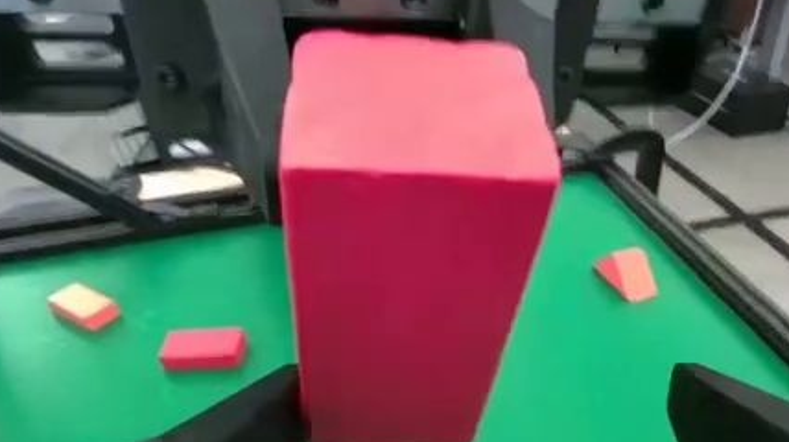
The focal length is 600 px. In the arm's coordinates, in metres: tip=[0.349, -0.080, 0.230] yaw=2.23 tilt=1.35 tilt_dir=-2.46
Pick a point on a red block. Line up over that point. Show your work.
Red block: at (419, 164)
Spot straight below the gripper: (492, 387)
Error right in the picture ~ -0.008 m
Error up in the picture ~ -0.024 m (as if seen from straight overhead; perspective puts the point's pixel above the landing spot)
Picture right, in the arm's axes = (cos(yaw), sin(yaw)) = (cos(2.23), sin(2.23)) = (-0.612, 0.790)
Picture up, in the arm's axes = (-sin(yaw), cos(yaw)) = (-0.790, -0.612)
Move = error right * picture right + error up * picture up = -0.008 * (-0.612, 0.790) + (-0.024) * (-0.790, -0.612) = (0.024, 0.008) m
Target = tip + move = (0.349, -0.080) + (0.024, 0.008) = (0.373, -0.072) m
Distance to move = sqrt(0.024**2 + 0.008**2) = 0.025 m
Lined up to begin with (within 0.02 m)? 0.025 >= 0.02, so no
